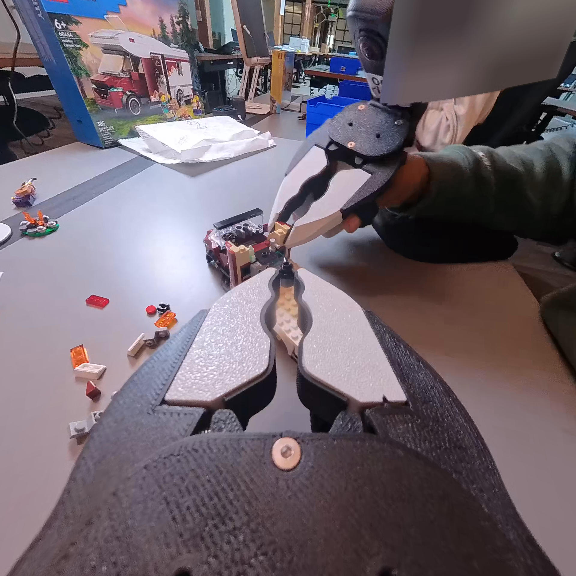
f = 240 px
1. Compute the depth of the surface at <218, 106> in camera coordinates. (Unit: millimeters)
742 mm
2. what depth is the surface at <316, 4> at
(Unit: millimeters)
4928 mm
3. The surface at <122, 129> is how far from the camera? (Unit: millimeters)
474 mm
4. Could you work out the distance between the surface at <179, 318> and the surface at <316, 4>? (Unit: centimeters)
752.1 cm
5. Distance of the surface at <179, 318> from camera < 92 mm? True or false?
false
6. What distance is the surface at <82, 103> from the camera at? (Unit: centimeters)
41.7 cm
